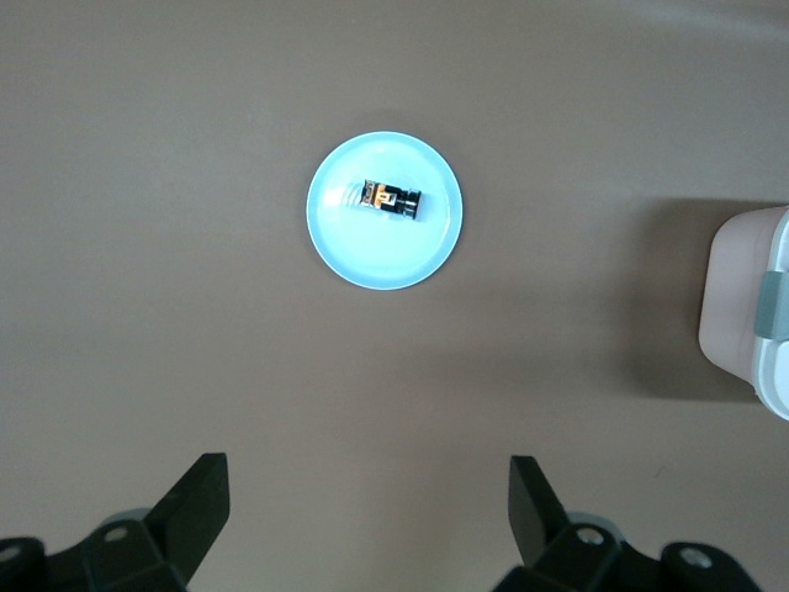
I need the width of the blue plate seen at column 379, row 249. Approximately 184 mm.
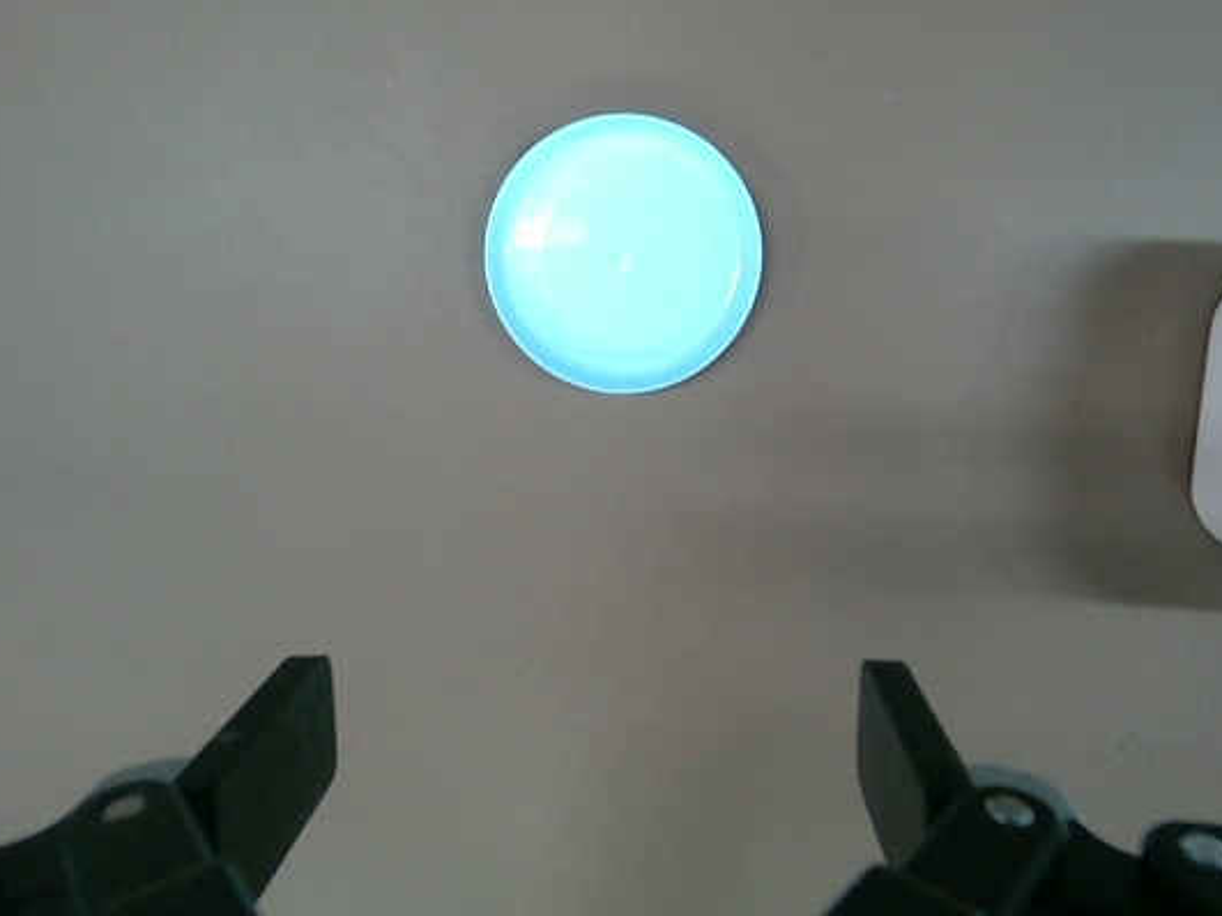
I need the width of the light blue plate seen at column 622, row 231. Approximately 184 mm.
